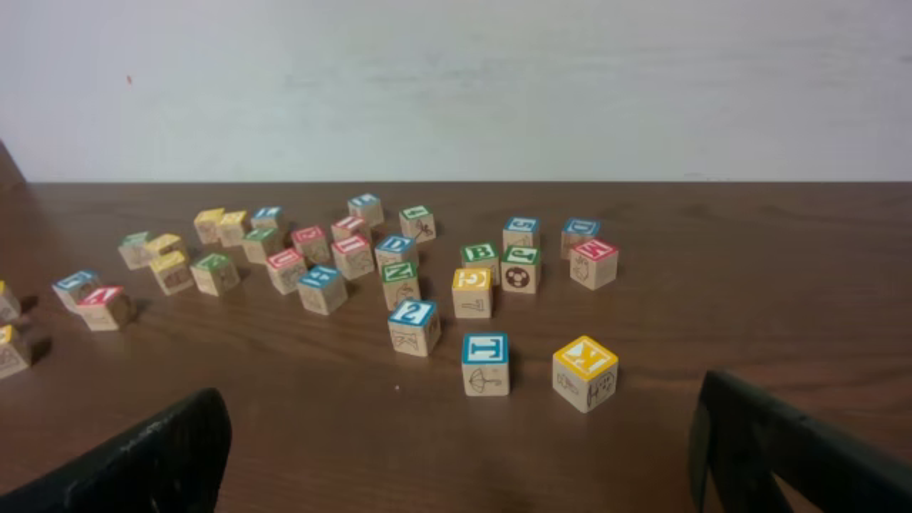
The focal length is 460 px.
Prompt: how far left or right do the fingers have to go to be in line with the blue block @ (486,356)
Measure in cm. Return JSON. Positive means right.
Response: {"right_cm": 2}

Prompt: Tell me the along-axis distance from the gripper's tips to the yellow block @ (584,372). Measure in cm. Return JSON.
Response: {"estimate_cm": 16}

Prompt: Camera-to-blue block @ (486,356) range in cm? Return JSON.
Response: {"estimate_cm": 30}

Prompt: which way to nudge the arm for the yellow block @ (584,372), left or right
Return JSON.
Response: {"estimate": "right"}

